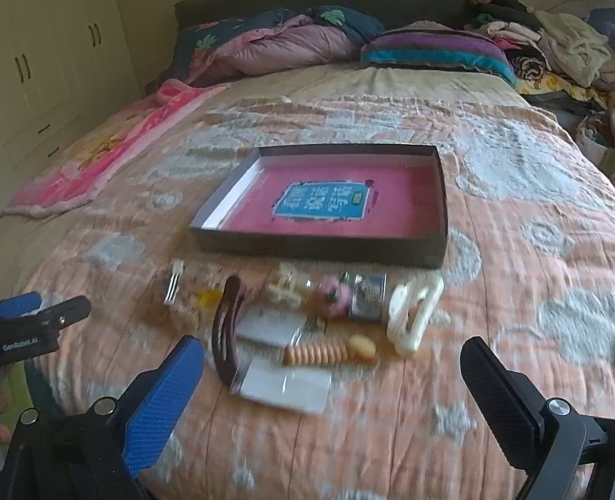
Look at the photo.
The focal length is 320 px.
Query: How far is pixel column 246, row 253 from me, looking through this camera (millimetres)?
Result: 371 millimetres
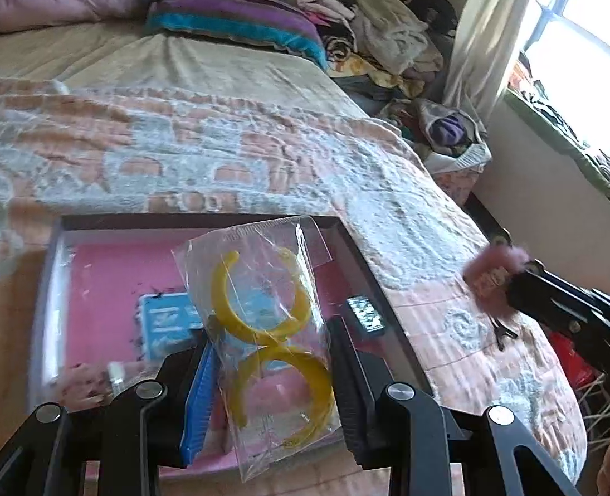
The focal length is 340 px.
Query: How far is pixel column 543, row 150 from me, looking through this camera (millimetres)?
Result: 1344 millimetres
